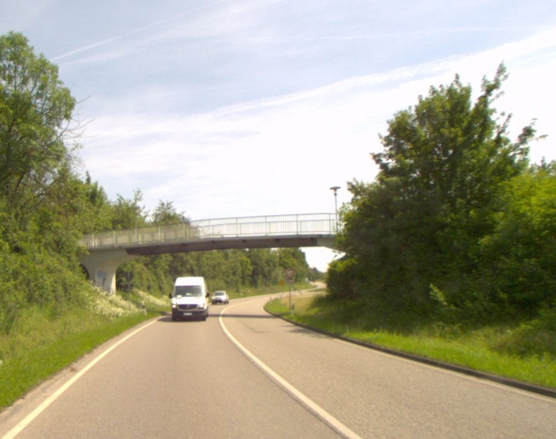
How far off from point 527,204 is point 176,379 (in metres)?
12.3

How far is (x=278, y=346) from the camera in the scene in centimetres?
1386

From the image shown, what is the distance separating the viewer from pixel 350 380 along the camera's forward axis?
28.8 feet

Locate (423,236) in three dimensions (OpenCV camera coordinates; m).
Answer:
(5.39, 0.82, 20.79)

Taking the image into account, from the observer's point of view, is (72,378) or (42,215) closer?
(72,378)

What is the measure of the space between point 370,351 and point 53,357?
832cm

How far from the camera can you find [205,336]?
16.9 m

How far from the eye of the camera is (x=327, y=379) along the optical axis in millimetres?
8814

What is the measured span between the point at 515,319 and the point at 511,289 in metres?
1.03

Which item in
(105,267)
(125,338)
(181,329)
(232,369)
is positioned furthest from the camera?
(105,267)

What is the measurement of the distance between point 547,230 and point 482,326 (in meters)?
3.37

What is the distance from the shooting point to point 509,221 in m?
17.3

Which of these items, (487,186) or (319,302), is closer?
(487,186)

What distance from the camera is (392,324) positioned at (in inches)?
791

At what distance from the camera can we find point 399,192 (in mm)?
21250

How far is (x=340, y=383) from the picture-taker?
8.51m

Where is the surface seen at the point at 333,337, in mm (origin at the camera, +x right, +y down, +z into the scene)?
(1808, 4139, 16998)

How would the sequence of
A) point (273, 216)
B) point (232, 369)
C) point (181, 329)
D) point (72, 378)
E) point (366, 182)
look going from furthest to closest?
point (273, 216)
point (366, 182)
point (181, 329)
point (232, 369)
point (72, 378)

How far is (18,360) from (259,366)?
5.88m

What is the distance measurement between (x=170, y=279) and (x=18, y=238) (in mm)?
43411

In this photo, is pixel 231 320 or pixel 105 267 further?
pixel 105 267

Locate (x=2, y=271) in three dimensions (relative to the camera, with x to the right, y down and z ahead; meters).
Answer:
(-9.65, 1.66, 14.76)

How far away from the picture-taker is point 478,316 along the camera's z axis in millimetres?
16734
